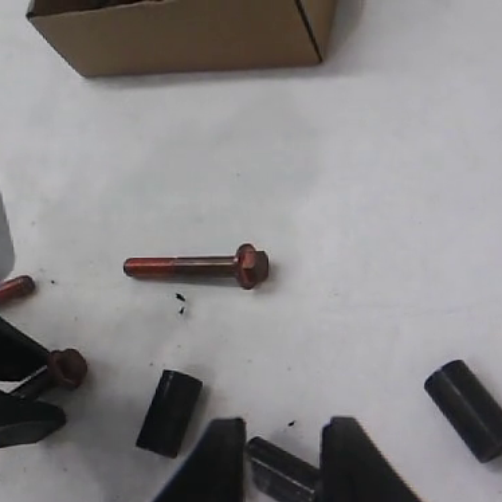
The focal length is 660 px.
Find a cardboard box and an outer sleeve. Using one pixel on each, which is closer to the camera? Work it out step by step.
Cardboard box: pixel (180, 30), depth: about 32.2 cm
Outer sleeve: pixel (473, 412), depth: about 23.0 cm
Comparison: 23.0 < 32.2
Closer to the camera: outer sleeve
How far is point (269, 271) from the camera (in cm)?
29.2
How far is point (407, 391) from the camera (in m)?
0.253
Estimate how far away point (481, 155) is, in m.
0.280
